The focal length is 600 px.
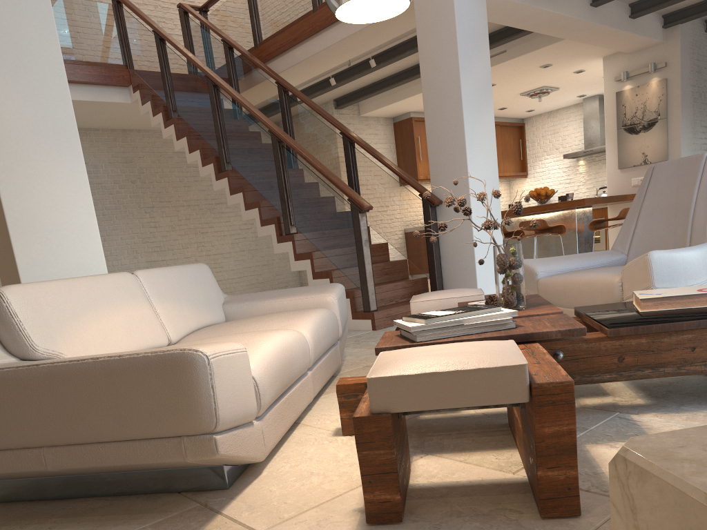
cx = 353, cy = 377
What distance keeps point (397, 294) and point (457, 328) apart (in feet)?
12.0

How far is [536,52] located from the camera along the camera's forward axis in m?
7.59

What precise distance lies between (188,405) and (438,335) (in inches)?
34.6

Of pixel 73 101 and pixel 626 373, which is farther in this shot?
pixel 73 101

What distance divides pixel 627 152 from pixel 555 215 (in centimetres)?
220

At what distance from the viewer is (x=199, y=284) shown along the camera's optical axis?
343 centimetres

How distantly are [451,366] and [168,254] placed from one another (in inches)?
352

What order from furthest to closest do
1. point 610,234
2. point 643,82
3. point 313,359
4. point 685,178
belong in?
point 610,234, point 643,82, point 685,178, point 313,359

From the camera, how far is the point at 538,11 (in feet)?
19.4

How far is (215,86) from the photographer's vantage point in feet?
20.6

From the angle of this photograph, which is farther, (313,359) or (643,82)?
(643,82)

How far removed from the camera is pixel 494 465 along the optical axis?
1.92 meters

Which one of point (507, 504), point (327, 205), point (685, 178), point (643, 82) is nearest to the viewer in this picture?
point (507, 504)

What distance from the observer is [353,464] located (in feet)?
6.85

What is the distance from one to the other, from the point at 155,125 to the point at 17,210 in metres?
4.93

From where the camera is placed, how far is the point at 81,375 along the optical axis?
1.71m

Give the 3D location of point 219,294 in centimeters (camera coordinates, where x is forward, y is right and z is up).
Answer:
(364, -81, 50)

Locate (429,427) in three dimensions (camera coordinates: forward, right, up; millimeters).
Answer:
(2387, 303, -200)

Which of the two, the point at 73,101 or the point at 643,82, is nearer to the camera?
the point at 73,101

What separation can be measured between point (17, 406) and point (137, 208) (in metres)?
8.28

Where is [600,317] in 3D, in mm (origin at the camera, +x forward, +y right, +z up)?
(2364, 969, 236)

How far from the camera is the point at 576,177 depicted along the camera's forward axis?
38.3 ft

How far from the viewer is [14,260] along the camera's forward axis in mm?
3080
